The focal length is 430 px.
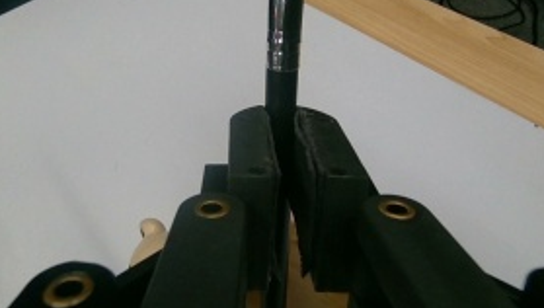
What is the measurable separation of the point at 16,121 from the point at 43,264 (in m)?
0.122

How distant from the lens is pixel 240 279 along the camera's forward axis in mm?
59

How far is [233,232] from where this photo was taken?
6.7cm

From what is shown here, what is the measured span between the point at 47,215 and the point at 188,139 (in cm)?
9.7

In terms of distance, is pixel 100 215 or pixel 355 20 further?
pixel 355 20

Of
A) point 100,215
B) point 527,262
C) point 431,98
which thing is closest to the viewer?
point 527,262

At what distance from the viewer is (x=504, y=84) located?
1.059 feet

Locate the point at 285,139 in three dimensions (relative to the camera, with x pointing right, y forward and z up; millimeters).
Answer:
(3, 103, 4)

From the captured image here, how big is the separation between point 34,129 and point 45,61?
0.076m

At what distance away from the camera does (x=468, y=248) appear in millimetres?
227

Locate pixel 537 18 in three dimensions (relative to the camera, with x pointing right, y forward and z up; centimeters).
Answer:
(84.7, 138.6, 43.6)

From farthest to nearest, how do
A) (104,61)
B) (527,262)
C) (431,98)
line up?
(104,61) → (431,98) → (527,262)

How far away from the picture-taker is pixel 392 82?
0.300 meters

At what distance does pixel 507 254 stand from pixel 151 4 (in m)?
0.332

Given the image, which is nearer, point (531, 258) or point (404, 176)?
point (531, 258)

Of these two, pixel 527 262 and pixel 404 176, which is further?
pixel 404 176

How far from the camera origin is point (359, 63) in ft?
1.030

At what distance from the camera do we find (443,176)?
0.833 feet

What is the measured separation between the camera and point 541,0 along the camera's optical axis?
1.438 meters

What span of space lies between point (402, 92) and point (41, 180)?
24.6cm

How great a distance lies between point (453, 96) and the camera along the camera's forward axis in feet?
0.952

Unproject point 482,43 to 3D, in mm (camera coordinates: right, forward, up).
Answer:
(171, 352, 90)

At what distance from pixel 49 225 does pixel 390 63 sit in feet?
0.829
